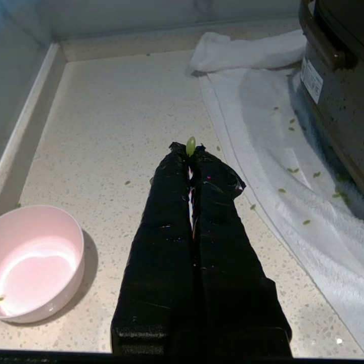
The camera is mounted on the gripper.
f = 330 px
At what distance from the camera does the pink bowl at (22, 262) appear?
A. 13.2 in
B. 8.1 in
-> A
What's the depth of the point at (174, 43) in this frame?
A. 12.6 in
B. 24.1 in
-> B
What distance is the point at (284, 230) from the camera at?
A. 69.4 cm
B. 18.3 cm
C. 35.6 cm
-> C
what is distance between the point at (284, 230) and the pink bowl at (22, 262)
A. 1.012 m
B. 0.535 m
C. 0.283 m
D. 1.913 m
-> C
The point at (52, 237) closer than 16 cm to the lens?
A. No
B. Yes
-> A
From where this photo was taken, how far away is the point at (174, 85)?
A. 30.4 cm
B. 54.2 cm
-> B
